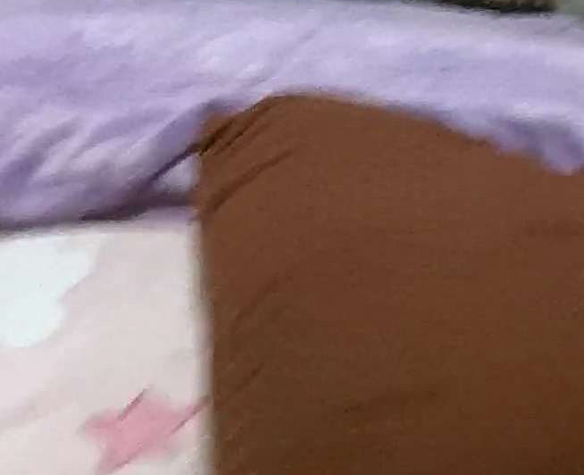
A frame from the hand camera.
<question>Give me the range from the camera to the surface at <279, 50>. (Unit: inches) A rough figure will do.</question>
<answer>28 in</answer>
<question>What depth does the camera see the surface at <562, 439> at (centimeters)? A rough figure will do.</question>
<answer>17 cm</answer>
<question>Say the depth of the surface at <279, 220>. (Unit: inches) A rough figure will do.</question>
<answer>11 in</answer>
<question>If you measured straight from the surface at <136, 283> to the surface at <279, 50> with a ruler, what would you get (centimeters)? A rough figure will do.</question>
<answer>39 cm</answer>
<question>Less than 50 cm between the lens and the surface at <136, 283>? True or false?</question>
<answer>true</answer>
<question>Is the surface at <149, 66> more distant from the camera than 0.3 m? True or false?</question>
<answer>true</answer>
